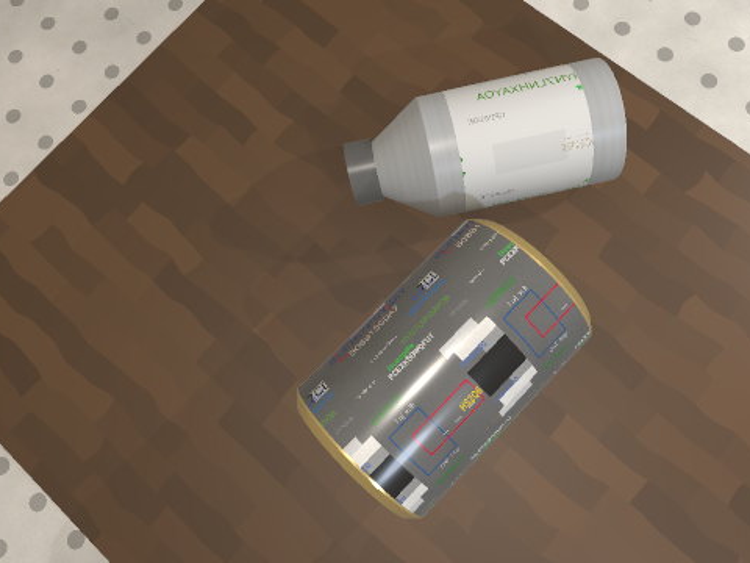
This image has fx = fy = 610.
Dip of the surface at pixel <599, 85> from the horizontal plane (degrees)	8°
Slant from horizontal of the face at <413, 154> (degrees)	36°
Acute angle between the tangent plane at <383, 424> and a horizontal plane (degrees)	3°
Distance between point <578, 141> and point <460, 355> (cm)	11.2 centimetres
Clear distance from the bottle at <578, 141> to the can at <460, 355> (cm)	1.1 centimetres
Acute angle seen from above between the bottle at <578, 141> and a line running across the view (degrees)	11°
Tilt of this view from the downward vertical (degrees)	15°
